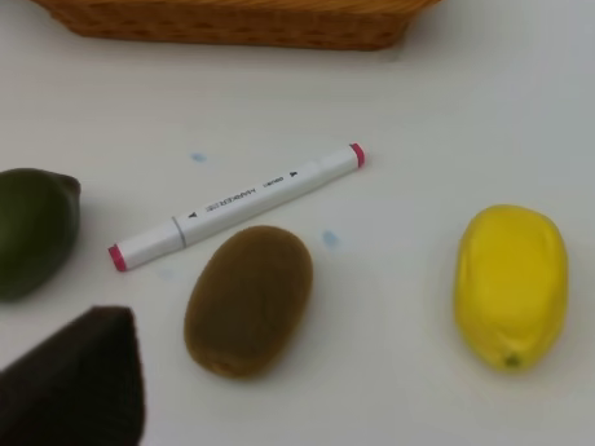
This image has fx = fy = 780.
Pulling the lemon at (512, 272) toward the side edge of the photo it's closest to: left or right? right
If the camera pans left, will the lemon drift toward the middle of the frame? no
